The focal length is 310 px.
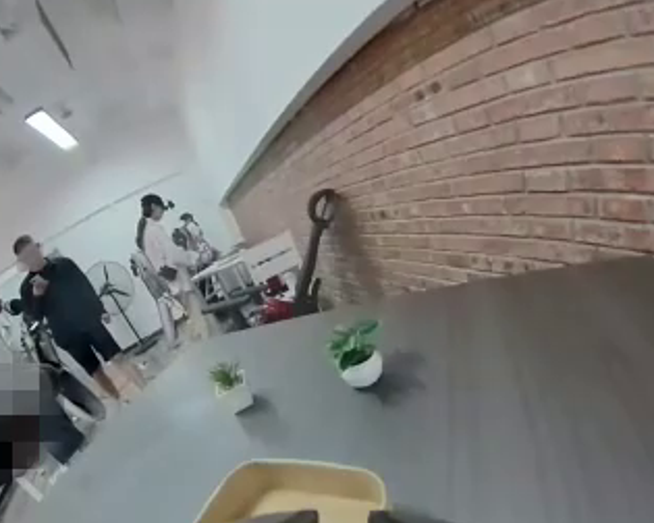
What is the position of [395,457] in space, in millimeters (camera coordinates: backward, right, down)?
(-271, 71, 198)

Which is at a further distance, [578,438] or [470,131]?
[470,131]

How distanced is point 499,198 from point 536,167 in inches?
5.78

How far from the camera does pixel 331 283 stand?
7.511 feet

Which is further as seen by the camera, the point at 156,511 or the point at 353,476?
the point at 156,511

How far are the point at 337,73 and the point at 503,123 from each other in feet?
2.487

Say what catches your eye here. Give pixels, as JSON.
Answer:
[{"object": "container", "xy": [291, 499]}]

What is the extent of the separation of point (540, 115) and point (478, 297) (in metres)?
0.461

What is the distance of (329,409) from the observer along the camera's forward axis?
38.6 cm

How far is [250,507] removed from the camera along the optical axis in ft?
0.766

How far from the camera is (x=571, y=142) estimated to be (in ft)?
1.896

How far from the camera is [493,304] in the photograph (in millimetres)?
503

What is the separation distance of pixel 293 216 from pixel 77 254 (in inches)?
151.77

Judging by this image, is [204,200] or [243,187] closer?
[243,187]

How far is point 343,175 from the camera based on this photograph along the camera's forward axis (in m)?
1.530

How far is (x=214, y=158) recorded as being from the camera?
3.455 meters

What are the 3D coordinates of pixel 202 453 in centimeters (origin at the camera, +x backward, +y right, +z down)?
(-38.5, -19.3, 27.2)

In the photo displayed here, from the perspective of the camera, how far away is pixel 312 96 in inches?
57.23
